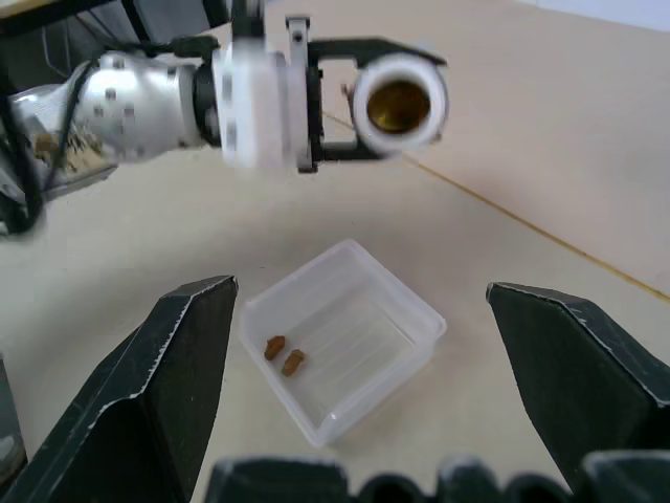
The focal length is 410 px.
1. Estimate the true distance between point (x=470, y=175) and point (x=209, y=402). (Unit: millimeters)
It comes to 351 mm.
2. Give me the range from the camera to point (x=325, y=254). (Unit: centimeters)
31.8 cm, roughly.
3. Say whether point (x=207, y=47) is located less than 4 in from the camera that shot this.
No.
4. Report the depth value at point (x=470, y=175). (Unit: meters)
Estimated at 0.382 m.
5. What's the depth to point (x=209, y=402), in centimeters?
Around 8.2 cm.
